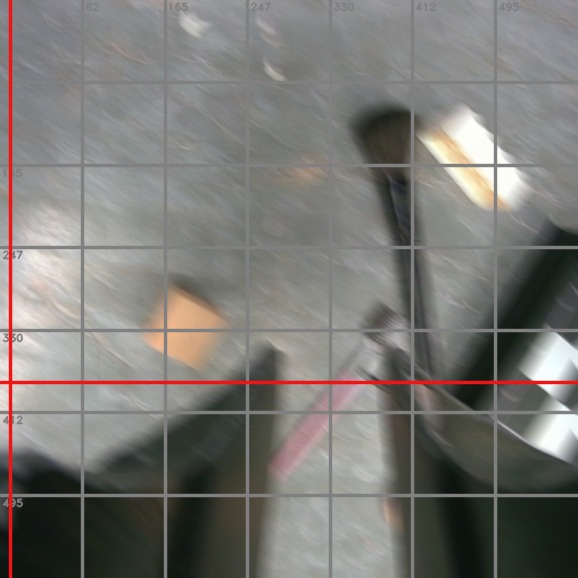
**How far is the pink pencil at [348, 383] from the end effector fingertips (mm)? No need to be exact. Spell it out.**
One hundred eighty-five millimetres.

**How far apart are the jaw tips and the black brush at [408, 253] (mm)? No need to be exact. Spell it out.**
One hundred eighty-five millimetres.

